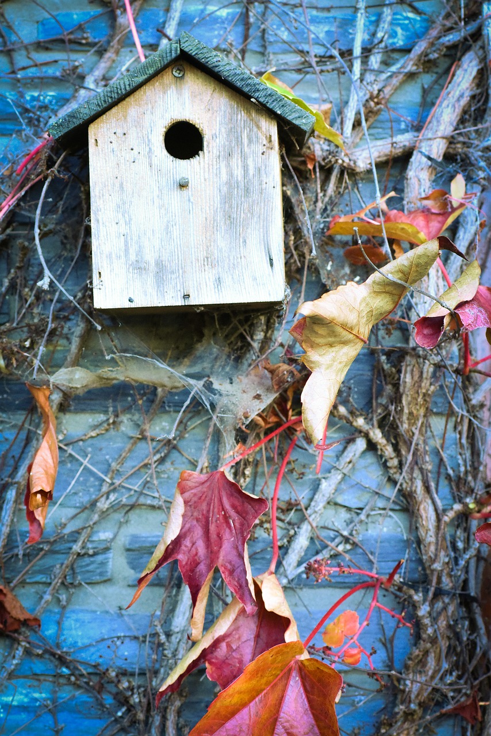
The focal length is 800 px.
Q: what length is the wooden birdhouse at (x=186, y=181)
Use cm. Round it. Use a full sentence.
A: The true length of the wooden birdhouse at (x=186, y=181), not its pixel size, is 23 cm.
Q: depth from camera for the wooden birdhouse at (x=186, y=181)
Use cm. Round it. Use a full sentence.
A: In camera coordinates, the wooden birdhouse at (x=186, y=181) has a depth of 68 cm.
